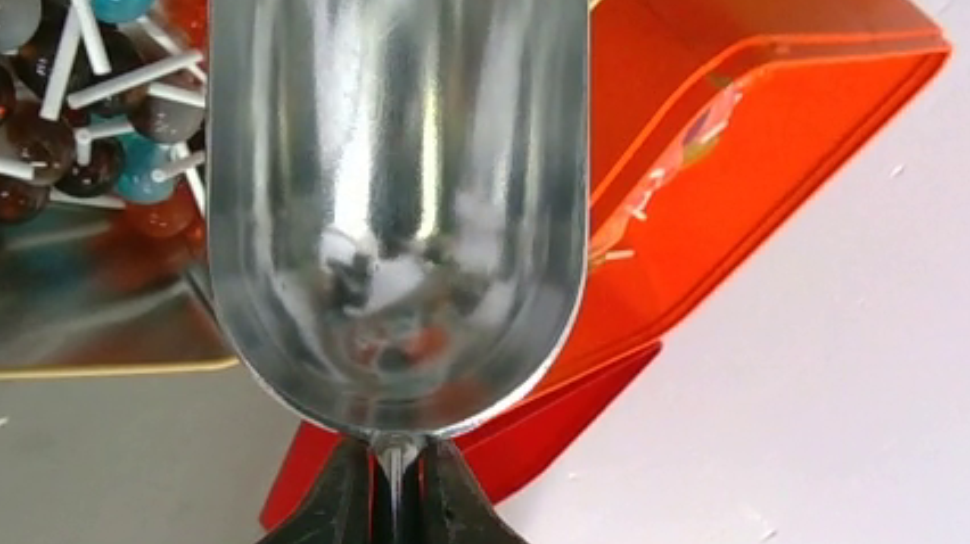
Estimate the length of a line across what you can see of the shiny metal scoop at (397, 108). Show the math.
Actual span ≈ 5.4 cm
Edges: (210, 107), (585, 110)
Span in the image = √((585 - 210)² + (110 - 107)²) = 375 px
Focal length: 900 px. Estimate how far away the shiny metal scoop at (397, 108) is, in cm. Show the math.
Depth = focal length · actual span / span in the image = 900 · 5.4 / 375 = 13.0 cm
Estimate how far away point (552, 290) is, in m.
0.13
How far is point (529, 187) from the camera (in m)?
0.13
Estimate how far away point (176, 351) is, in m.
0.20
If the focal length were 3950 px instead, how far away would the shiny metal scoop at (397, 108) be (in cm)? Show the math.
Depth = focal length · actual span / span in the image = 3950 · 5.4 / 375 = 56.9 cm
